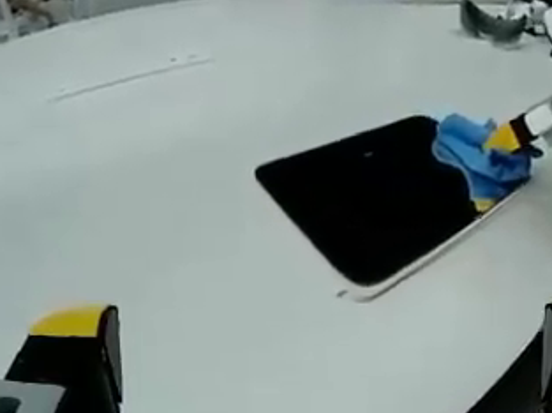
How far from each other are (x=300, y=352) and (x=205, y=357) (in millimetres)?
60

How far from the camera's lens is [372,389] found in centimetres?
20.0

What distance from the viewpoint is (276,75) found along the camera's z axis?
0.551 meters

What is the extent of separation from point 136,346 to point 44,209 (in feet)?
0.638

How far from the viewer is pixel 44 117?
1.601ft

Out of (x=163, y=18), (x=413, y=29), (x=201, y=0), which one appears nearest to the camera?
(x=413, y=29)

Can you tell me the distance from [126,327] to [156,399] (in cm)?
5.9

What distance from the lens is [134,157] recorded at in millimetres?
392

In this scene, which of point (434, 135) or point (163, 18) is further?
point (163, 18)

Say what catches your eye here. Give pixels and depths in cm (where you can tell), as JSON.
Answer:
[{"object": "mirror", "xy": [371, 193]}, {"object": "blue cleaning cloth", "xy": [471, 156], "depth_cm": 33.5}, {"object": "white table", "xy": [101, 196], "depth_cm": 34.3}]

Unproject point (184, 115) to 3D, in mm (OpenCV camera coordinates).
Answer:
(-120, -113, 462)

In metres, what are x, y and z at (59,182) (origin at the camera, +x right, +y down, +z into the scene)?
(-0.240, -0.019, 0.361)

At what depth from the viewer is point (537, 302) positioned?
227 mm

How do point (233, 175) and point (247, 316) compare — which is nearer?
point (247, 316)

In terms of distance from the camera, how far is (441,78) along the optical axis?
1.767 ft

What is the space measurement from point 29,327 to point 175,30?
74.6cm

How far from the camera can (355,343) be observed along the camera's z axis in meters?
0.225

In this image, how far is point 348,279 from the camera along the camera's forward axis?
0.854 ft
